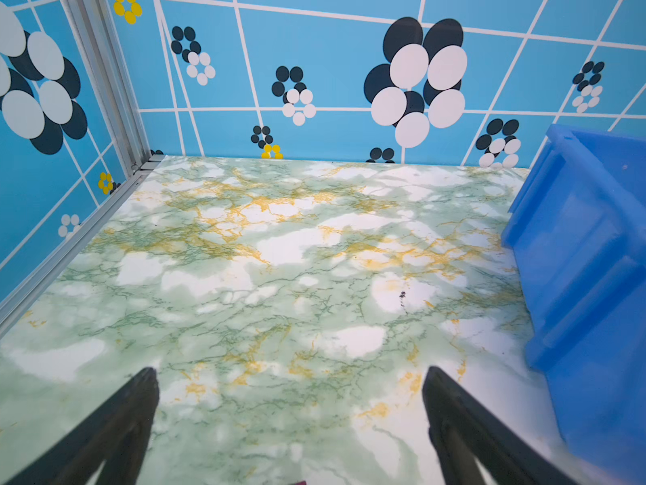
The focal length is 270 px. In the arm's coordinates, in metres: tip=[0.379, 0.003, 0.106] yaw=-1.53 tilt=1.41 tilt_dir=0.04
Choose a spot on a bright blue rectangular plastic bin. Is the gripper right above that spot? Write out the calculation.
Bright blue rectangular plastic bin: at (583, 229)
Where the gripper would land: (283, 477)
Error right in the picture ~ 0.202 m
Error up in the picture ~ 0.097 m
Picture right, in the arm's axes = (cos(yaw), sin(yaw)) = (cos(-1.53), sin(-1.53)) = (0.041, -0.999)
Picture up, in the arm's axes = (-sin(yaw), cos(yaw)) = (0.999, 0.041)
Move = error right * picture right + error up * picture up = 0.202 * (0.041, -0.999) + 0.097 * (0.999, 0.041) = (0.105, -0.198) m
Target = tip + move = (0.379, 0.003) + (0.105, -0.198) = (0.484, -0.195) m
Length of the move = sqrt(0.105**2 + (-0.198)**2) = 0.224 m
Lined up (within 0.02 m)? 0.224 >= 0.02, so no
